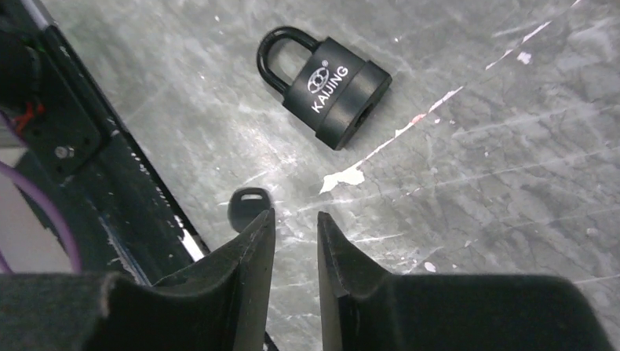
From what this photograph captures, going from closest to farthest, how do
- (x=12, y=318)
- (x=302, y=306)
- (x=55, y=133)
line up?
(x=12, y=318) < (x=302, y=306) < (x=55, y=133)

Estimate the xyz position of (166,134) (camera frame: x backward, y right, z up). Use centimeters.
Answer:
(-27.3, -11.6, 3.3)

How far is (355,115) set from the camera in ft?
0.666

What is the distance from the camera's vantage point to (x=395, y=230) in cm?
23.2

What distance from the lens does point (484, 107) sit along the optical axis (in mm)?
211

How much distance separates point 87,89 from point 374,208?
259mm

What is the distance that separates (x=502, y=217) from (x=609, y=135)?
0.074 metres

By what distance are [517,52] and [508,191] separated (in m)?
0.085

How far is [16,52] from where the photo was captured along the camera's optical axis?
26.7 centimetres

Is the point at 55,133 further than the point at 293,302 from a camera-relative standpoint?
Yes

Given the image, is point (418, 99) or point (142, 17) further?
point (142, 17)

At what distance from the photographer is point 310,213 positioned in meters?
0.248

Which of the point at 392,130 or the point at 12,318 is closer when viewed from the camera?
the point at 12,318

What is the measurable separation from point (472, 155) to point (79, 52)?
1.061ft

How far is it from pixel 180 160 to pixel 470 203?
216 millimetres

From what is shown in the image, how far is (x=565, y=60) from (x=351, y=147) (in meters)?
0.135

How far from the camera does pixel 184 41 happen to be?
26.1 centimetres

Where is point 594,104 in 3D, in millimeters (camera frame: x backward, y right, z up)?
(-196, 164, 41)

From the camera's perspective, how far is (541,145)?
0.205m

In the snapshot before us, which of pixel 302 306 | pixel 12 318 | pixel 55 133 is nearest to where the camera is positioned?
pixel 12 318

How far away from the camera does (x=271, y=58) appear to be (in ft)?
0.800

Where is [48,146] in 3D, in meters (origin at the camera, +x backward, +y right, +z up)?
(-0.295, -0.230, 0.026)

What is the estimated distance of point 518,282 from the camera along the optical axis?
0.033 m
